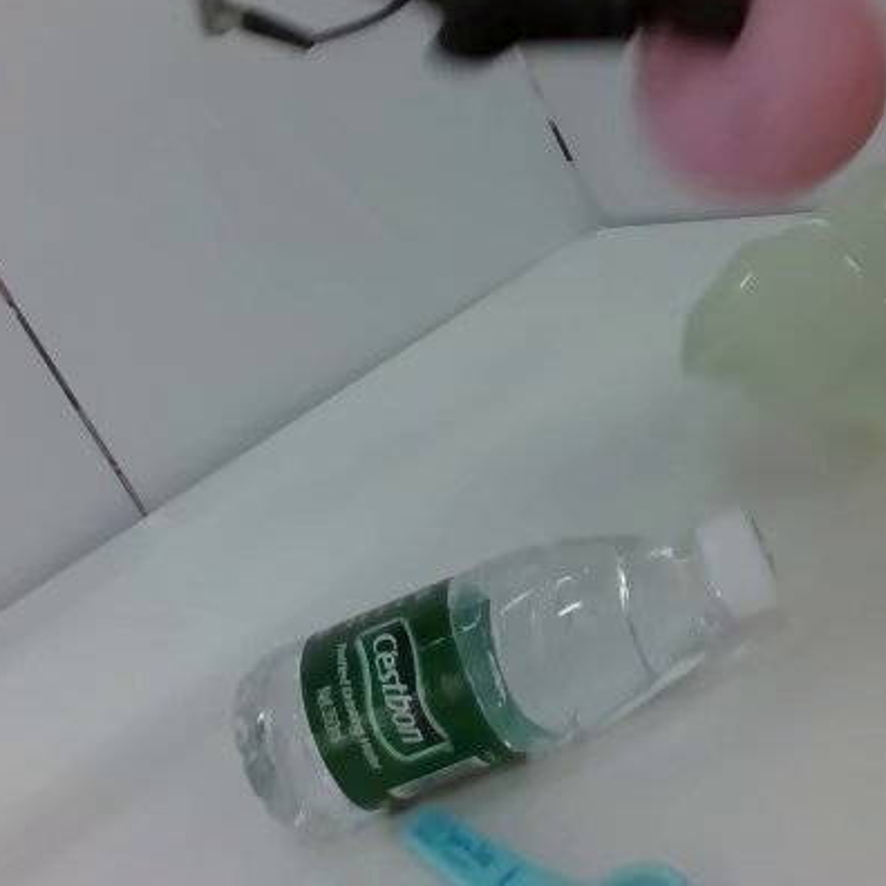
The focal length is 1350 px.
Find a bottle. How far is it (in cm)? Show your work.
Position in the image: (515, 656)
Endpoints: (243, 766), (767, 557)
Size in the image = sqrt((767 - 243)**2 + (766 - 557)**2) = 564 px
Real size ~ 17.6 cm
Distance = focal length * real size / size in the image = 1350 * 17.6 / 564 = 42.1 cm
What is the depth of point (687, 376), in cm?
68.1
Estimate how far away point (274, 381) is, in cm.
95.8
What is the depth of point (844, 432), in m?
0.540
